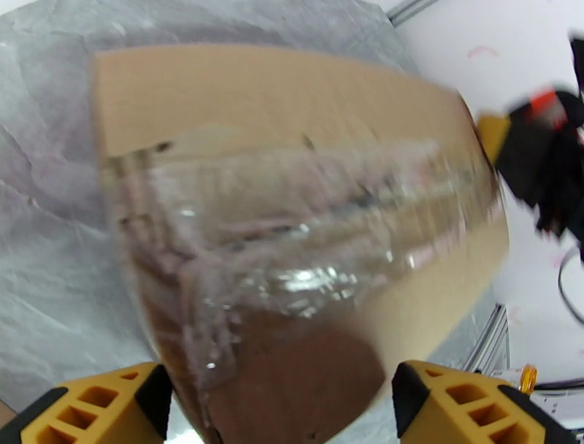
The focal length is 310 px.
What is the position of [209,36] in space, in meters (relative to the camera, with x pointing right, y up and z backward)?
(-0.079, 0.202, -0.269)

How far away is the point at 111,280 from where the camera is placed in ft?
0.638

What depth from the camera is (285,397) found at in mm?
81

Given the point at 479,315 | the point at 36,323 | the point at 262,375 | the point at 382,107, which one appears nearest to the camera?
the point at 262,375

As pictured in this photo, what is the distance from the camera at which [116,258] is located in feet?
0.653

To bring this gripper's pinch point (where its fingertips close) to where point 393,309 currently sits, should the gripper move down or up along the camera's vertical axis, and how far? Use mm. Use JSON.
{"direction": "up", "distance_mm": 18}

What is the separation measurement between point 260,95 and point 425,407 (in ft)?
0.356

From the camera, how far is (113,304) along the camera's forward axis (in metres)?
0.192

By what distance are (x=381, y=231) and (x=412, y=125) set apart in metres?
0.062

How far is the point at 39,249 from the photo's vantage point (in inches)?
6.53

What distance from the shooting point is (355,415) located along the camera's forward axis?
92mm

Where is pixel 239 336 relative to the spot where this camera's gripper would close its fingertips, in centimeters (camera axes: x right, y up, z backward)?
(-1.4, 2.0, 1.2)

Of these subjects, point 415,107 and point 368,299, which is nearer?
point 368,299

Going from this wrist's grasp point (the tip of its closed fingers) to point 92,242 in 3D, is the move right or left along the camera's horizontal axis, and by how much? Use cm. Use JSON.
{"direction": "left", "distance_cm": 14.3}

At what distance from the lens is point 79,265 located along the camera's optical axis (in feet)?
0.600

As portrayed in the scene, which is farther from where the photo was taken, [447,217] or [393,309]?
[447,217]

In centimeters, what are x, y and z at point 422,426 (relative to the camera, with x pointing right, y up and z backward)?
(3.9, -5.6, -6.6)

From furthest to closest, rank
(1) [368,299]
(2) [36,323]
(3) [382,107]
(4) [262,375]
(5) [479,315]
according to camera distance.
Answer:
(5) [479,315]
(2) [36,323]
(3) [382,107]
(1) [368,299]
(4) [262,375]

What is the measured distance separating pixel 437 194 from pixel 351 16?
0.454 m

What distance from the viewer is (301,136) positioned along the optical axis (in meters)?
0.099

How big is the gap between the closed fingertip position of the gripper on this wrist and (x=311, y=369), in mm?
9

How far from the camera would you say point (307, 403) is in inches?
3.29

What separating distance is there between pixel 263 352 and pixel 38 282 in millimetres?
191

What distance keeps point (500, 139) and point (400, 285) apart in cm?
13.0

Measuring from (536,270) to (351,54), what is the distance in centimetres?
59.6

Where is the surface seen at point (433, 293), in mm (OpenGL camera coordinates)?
(65, -28, -121)
